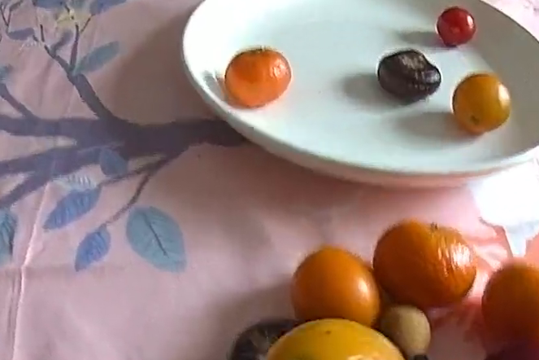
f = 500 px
(1) If this photo were flipped left to right, which half would the small orange at (x=423, y=265) appear in, left or right?
Solution: Left
(2) In the OpenGL convention, where the camera looks down the negative z axis, which object has a z value nearer to zero, the dark brown scarred fruit at (x=406, y=74) or the small orange at (x=423, y=265)?
Solution: The small orange
